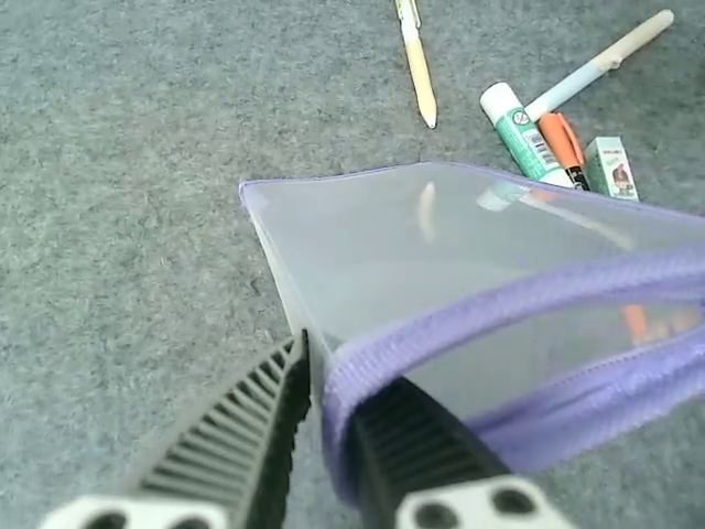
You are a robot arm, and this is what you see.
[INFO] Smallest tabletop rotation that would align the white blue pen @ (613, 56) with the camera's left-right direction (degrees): 38
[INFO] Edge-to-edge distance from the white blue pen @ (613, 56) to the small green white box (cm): 3
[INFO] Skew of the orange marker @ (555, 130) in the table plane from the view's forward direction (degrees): 17
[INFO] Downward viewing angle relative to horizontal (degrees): 68
